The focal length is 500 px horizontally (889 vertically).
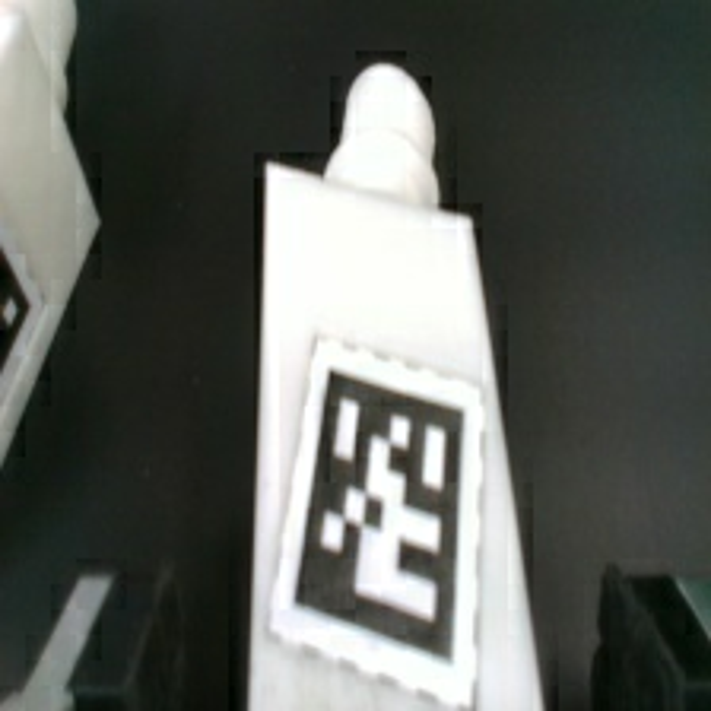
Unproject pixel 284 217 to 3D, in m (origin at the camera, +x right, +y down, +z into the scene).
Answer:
(-0.013, -0.012, 0.083)

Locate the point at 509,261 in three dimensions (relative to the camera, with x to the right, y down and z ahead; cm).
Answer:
(3.7, -1.2, 12.4)

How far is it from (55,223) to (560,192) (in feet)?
0.400

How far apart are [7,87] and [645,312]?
0.139 metres

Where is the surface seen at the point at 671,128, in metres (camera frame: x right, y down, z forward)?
(0.086, -0.034, 0.139)

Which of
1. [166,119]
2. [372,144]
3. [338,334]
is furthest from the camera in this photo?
[166,119]

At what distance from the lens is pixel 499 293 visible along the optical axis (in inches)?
4.75

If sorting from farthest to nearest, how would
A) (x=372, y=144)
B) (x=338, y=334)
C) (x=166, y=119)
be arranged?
1. (x=166, y=119)
2. (x=372, y=144)
3. (x=338, y=334)

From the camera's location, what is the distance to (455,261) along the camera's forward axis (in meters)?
0.080

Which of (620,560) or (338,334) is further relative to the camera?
(620,560)

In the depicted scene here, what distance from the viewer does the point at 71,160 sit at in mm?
115

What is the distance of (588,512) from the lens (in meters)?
0.104

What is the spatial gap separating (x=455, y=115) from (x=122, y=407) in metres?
0.095

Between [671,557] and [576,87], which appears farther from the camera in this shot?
[576,87]

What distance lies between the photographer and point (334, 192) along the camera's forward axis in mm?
84

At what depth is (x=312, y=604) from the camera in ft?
0.203

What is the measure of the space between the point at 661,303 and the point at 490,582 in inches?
3.27

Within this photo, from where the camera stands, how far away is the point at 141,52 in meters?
0.148

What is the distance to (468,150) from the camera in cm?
13.6

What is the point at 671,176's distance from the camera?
0.437ft

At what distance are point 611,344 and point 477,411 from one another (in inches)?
2.44

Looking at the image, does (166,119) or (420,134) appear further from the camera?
(166,119)

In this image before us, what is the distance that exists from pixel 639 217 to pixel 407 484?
94 mm
